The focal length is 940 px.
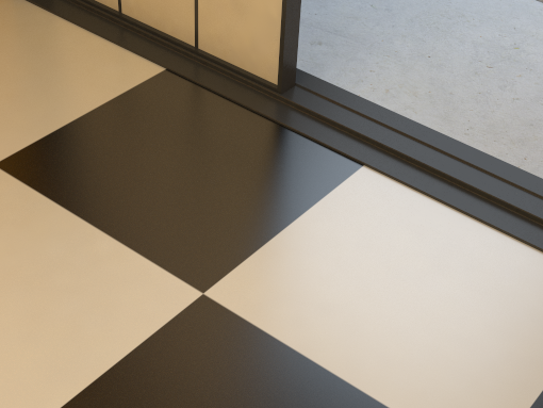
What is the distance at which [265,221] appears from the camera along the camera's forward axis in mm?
2131

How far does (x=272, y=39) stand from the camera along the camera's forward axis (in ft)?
8.07

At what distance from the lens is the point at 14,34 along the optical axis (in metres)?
2.72

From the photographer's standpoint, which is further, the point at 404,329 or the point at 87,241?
the point at 87,241

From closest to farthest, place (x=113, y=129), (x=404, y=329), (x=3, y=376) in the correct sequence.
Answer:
(x=3, y=376) < (x=404, y=329) < (x=113, y=129)

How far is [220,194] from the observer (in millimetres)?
2198

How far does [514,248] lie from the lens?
6.88ft

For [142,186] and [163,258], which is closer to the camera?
[163,258]

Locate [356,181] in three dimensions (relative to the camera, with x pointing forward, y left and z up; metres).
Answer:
(2.26, -0.20, 0.05)

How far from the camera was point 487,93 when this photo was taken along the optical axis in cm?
285

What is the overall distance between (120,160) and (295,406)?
84 centimetres

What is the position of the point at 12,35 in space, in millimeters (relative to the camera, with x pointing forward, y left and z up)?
(2717, 741, 480)

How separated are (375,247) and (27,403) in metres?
0.81

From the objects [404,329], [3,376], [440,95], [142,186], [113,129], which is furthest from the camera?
[440,95]

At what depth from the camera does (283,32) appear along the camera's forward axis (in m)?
2.40

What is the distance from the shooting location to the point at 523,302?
1.96 m

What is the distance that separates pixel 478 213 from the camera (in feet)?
7.14

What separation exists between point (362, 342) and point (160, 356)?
0.40 meters

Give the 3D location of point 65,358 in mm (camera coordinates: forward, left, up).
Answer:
(1788, 392, -294)

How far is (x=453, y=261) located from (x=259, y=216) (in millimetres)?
446

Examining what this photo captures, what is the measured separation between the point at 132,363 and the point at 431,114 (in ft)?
4.38

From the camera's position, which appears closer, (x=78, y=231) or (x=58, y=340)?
(x=58, y=340)

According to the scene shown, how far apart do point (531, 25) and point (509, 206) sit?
123 cm
